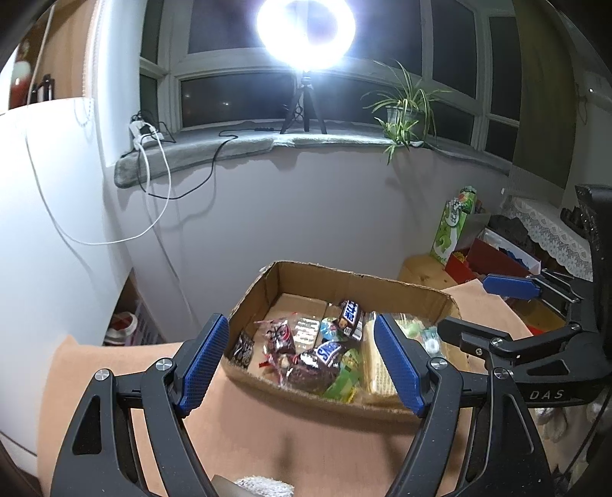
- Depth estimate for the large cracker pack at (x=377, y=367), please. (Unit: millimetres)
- 212mm.
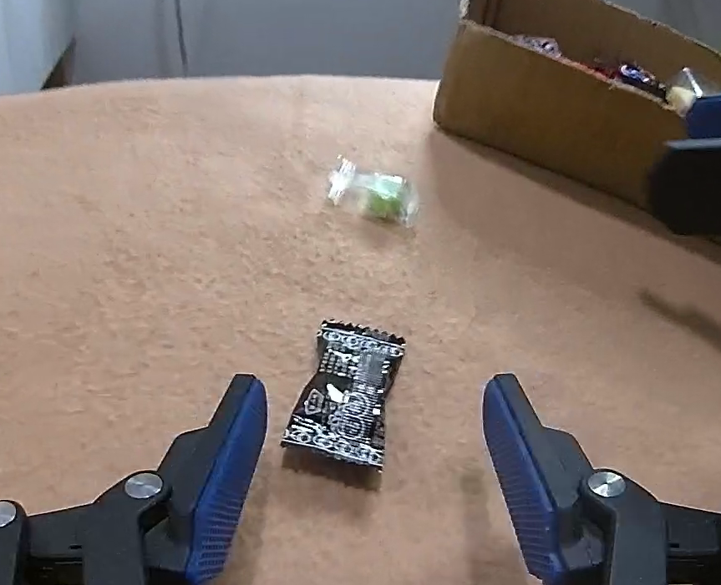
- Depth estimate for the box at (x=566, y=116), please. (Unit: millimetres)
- 216mm.
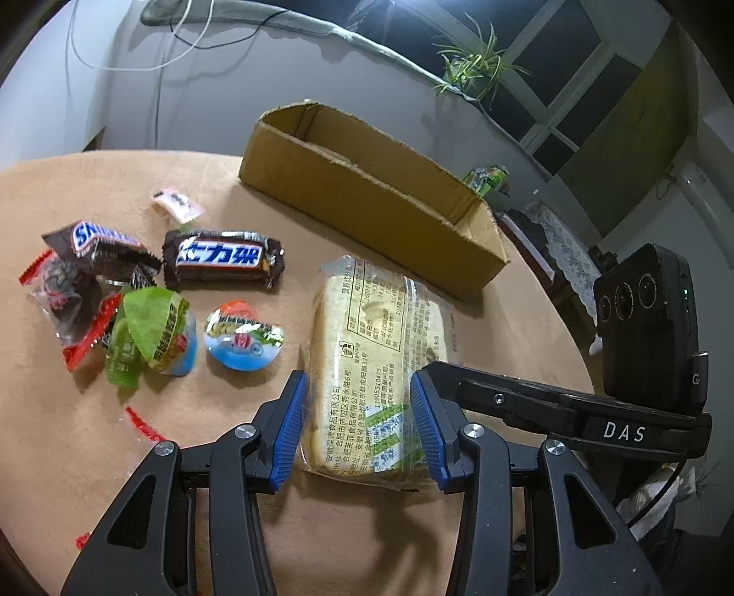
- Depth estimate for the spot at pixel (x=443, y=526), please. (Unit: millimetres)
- 129mm.
